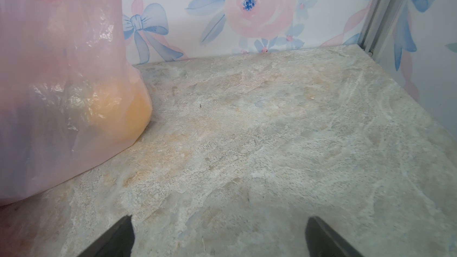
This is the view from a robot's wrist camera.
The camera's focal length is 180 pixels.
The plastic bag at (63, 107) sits 19.7 centimetres from the camera.
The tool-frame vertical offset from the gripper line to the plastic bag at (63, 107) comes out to 1.3 centimetres up.
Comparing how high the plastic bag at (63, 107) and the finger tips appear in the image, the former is higher.
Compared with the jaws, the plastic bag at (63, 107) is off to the left.
